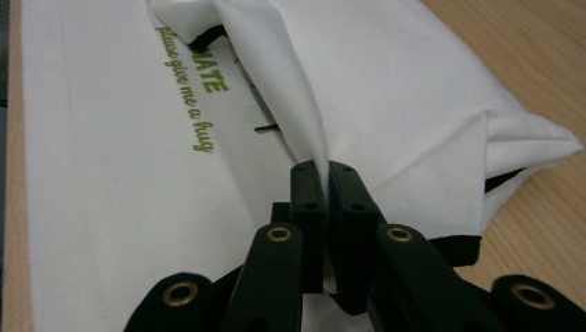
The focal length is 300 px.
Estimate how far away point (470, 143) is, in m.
0.13
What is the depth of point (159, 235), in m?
0.11
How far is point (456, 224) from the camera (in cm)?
10.3
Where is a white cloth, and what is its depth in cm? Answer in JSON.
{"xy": [149, 209], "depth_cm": 12.0}
